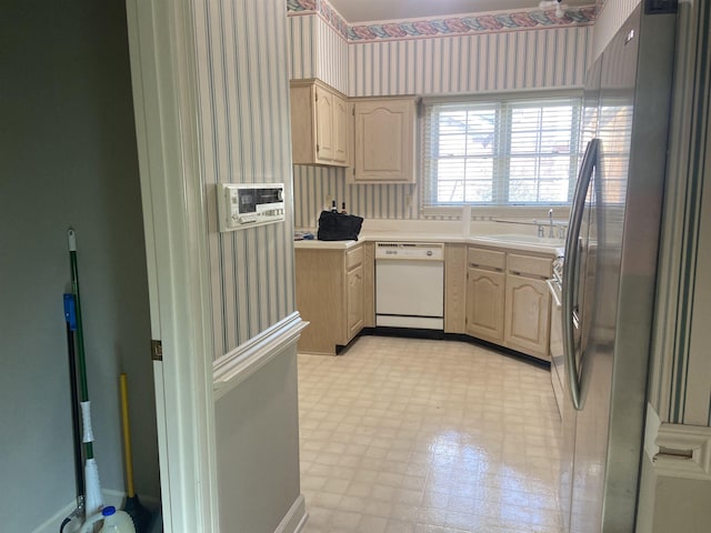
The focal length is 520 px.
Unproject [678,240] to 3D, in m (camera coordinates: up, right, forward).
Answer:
(0.05, 0.64, 1.02)

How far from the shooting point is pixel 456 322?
4.36m

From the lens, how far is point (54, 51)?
5.98ft

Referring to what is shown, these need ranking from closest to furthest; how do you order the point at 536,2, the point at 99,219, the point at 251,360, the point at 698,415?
the point at 698,415 < the point at 251,360 < the point at 99,219 < the point at 536,2

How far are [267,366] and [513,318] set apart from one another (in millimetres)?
2617

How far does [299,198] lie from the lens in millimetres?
4906

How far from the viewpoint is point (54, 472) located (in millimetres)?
2010

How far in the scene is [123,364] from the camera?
196cm

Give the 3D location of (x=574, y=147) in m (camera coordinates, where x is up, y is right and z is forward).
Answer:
(1.02, 1.87, 4.40)

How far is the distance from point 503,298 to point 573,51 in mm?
2122

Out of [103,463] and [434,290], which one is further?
[434,290]

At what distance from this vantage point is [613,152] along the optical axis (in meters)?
1.24

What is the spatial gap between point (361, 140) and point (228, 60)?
3.19 m

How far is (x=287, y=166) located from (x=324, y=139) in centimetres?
233

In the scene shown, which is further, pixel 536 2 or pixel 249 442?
pixel 536 2

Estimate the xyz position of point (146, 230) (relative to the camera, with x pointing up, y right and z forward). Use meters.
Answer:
(0.09, -0.53, 1.30)

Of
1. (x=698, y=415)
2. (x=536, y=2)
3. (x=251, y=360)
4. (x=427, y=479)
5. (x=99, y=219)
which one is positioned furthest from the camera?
(x=536, y=2)

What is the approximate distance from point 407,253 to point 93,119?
2873 millimetres

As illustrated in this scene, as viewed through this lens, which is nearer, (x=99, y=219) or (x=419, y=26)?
(x=99, y=219)

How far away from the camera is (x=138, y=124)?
1.26m

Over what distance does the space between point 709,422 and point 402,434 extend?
74.6 inches

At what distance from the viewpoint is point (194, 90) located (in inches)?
50.5

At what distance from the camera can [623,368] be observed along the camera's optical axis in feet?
3.75
